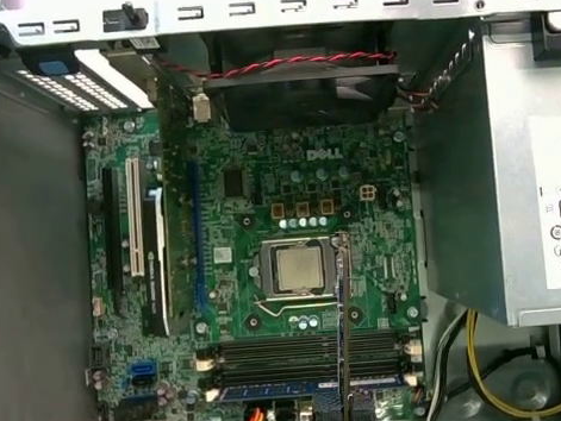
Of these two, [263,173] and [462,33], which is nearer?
[462,33]

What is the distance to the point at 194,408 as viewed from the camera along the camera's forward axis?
1.138 feet

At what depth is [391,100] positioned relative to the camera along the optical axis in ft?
0.896

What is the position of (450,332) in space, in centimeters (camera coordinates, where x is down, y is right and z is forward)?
(8.9, 12.4, 33.4)

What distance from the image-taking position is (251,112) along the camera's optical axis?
0.263m

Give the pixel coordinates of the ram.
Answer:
(342,321)

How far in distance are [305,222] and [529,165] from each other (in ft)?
0.561

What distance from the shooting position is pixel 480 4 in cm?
20.0

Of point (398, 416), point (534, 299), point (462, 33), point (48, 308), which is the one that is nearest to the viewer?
point (534, 299)

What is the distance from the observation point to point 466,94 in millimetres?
239

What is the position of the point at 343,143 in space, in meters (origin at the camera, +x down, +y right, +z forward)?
(-0.050, 0.048, 0.355)

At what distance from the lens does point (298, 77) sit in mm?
216

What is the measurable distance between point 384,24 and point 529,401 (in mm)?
301

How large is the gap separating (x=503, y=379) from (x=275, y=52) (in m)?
0.293

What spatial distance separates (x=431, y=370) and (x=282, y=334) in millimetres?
114

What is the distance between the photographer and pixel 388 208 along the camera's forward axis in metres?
0.350

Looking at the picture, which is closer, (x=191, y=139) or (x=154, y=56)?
(x=154, y=56)

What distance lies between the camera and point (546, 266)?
20.3 cm
